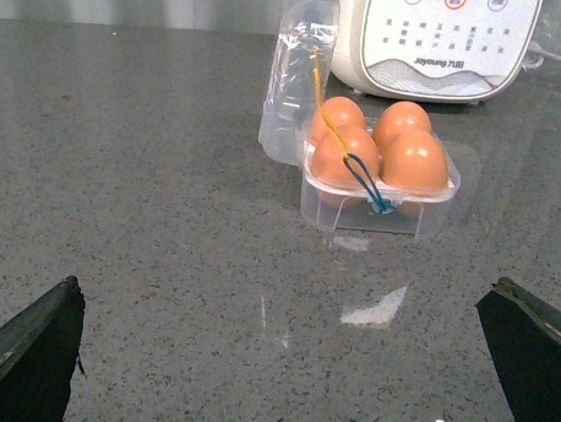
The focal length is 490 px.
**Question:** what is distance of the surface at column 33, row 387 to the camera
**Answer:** Relative to the camera, the surface at column 33, row 387 sits at a depth of 77 mm.

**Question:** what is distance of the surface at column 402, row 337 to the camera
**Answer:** Relative to the camera, the surface at column 402, row 337 sits at a depth of 255 mm.

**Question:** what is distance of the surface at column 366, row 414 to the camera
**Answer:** Relative to the camera, the surface at column 366, row 414 sits at a depth of 216 mm.

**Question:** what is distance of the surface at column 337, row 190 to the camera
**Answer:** Relative to the camera, the surface at column 337, row 190 sits at a depth of 307 mm.

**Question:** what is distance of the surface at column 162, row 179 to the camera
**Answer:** Relative to the camera, the surface at column 162, row 179 sits at a depth of 360 mm.

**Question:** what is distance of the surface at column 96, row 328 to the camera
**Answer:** Relative to the camera, the surface at column 96, row 328 sits at a depth of 238 mm.

